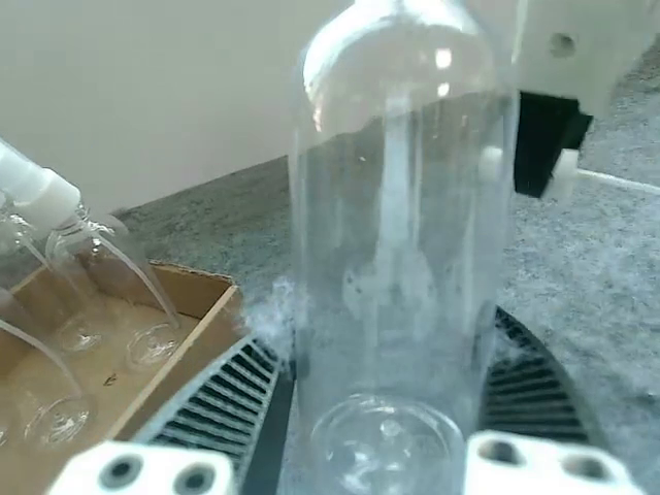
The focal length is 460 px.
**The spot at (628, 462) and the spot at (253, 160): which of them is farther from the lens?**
The spot at (253, 160)

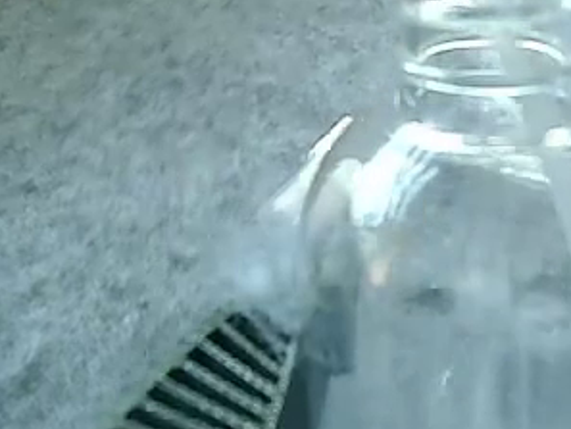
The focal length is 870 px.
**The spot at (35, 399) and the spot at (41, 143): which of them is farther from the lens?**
The spot at (41, 143)

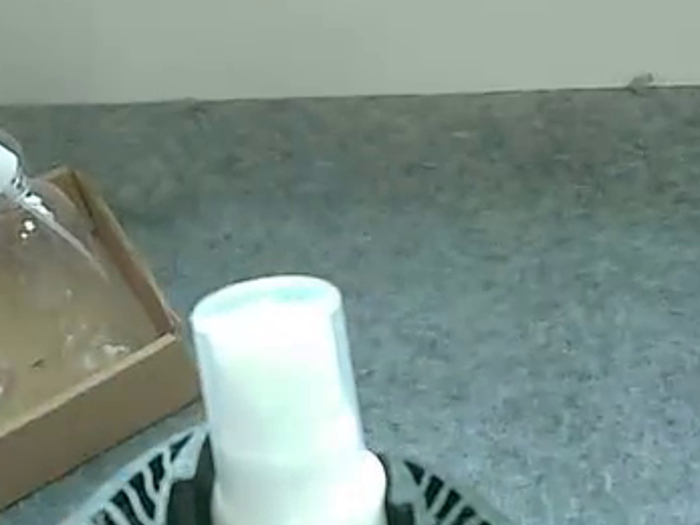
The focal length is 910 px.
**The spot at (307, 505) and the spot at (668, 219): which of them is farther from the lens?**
The spot at (668, 219)

